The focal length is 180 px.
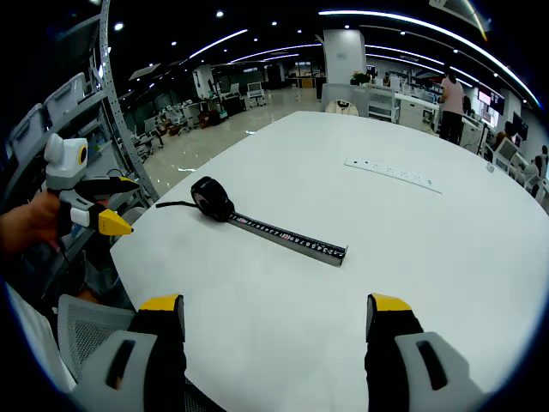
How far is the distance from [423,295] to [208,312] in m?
0.329

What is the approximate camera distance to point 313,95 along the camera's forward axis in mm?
5157

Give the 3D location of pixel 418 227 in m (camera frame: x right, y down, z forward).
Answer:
(0.278, 0.031, 0.282)

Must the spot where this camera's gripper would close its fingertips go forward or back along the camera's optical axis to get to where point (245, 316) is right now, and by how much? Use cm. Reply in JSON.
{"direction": "forward", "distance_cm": 9.5}

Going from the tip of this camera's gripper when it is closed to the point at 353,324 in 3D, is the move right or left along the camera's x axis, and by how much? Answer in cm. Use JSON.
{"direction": "right", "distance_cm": 9.6}

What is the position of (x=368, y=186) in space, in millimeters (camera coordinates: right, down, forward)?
(212, -58, 388)

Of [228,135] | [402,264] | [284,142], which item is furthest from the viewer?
[228,135]

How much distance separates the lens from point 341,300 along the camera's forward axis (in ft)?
0.719

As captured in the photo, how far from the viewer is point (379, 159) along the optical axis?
47.9 centimetres

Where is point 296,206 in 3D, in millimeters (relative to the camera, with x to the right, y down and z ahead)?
(37, -10, 371)

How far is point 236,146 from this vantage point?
67.2 cm

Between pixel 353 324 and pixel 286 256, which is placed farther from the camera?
pixel 286 256

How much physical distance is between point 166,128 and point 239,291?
585.2 centimetres

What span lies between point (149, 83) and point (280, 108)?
183.30 inches

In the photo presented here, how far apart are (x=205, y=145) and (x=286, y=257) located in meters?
3.436

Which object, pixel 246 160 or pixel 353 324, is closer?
pixel 353 324

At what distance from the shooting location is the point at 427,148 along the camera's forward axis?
53.0 cm

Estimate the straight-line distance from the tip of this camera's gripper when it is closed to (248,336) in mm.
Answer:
136

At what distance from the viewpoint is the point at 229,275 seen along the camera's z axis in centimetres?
27.1

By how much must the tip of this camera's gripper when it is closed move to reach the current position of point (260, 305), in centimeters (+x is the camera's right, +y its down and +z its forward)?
(-2.9, 7.1, 10.6)

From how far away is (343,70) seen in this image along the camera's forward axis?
3965 mm

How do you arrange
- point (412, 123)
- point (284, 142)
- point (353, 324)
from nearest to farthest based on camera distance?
point (353, 324)
point (284, 142)
point (412, 123)

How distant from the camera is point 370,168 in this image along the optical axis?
1.453ft

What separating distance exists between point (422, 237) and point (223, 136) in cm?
367.4

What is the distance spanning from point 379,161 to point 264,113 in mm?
4536

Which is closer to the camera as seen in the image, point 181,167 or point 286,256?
point 286,256

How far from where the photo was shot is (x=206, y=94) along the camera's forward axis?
4.551m
